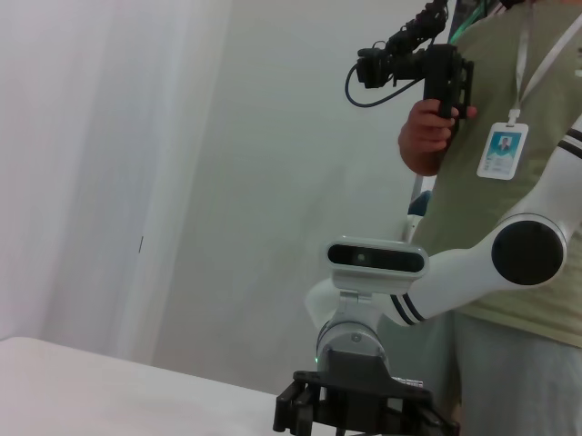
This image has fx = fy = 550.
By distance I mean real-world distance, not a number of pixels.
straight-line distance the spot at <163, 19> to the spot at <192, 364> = 0.97 m
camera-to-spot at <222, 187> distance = 1.62 m
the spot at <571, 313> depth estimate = 0.84 m
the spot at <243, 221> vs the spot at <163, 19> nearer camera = The spot at <163, 19>
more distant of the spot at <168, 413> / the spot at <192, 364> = The spot at <192, 364>
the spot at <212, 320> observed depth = 1.63 m
